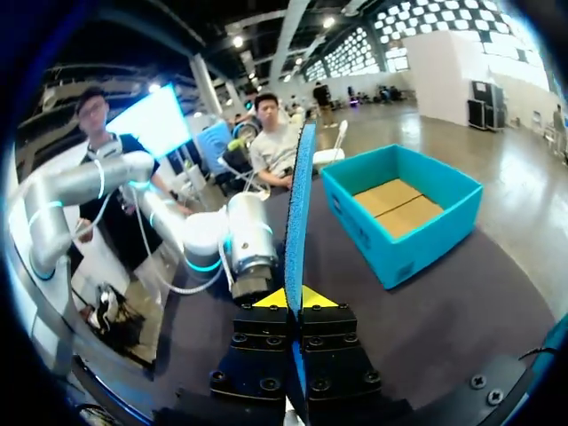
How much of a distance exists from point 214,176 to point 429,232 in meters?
3.49

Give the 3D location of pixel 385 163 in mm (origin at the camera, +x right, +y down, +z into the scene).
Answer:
(310, -190, 581)

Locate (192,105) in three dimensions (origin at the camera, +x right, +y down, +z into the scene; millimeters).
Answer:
(-3666, -3968, 4920)

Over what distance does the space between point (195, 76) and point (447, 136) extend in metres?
7.71

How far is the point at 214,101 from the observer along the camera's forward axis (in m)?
5.22

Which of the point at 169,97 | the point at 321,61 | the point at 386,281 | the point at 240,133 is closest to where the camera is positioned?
the point at 386,281

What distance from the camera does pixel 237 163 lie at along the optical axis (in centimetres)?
237.0

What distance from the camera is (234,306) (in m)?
0.42

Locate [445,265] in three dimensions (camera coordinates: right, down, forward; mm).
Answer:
(330, 106, 309)

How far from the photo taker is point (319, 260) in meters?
0.46

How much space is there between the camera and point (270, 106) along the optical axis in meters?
1.20

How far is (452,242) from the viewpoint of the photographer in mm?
312

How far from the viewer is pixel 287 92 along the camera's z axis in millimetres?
6363

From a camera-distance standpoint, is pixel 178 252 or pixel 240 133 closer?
pixel 178 252

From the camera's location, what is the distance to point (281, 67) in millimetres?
5709

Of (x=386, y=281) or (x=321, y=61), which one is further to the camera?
(x=321, y=61)

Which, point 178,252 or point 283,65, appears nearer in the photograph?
point 178,252

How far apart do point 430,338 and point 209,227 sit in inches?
19.37

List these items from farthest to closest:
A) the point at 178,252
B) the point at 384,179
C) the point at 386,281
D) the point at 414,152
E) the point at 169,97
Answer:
the point at 169,97 → the point at 384,179 → the point at 414,152 → the point at 178,252 → the point at 386,281

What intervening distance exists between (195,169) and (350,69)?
6.78 m

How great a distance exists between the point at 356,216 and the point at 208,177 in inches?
185.84

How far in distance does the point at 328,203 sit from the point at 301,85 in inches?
303.97

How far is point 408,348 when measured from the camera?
0.22 m
